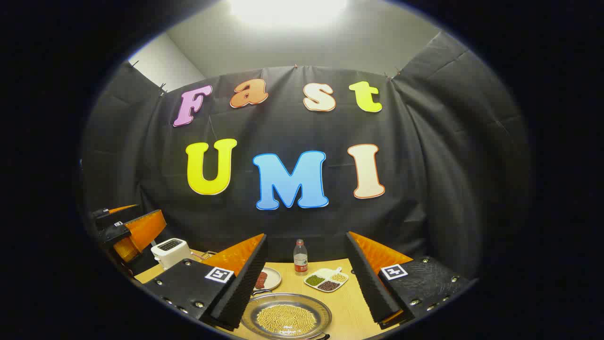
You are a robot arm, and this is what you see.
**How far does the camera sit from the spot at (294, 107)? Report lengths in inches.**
roughly 29.4 inches

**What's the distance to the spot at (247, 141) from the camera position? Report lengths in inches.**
roughly 28.1 inches

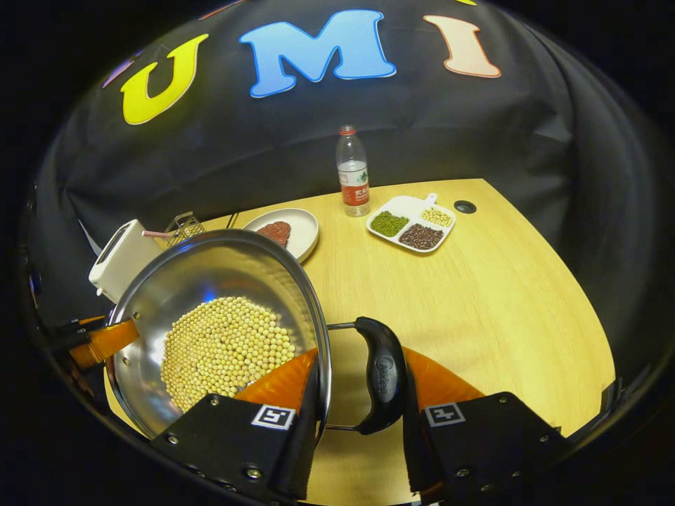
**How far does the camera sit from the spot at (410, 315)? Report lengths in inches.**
roughly 12.0 inches

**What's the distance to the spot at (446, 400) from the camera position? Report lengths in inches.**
roughly 2.6 inches

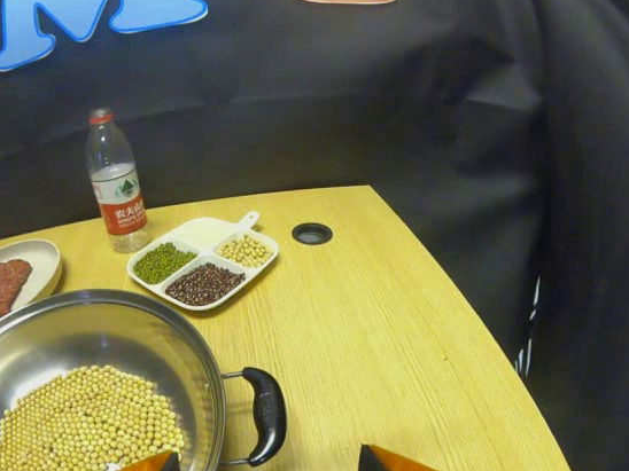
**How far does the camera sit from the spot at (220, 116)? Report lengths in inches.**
roughly 20.9 inches

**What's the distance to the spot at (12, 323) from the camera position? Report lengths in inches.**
roughly 10.0 inches

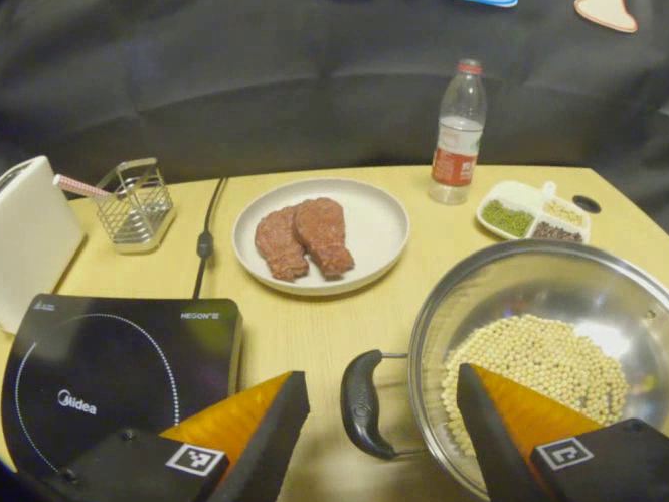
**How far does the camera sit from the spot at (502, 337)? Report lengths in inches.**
roughly 9.9 inches

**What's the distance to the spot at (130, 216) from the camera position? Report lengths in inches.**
roughly 16.1 inches

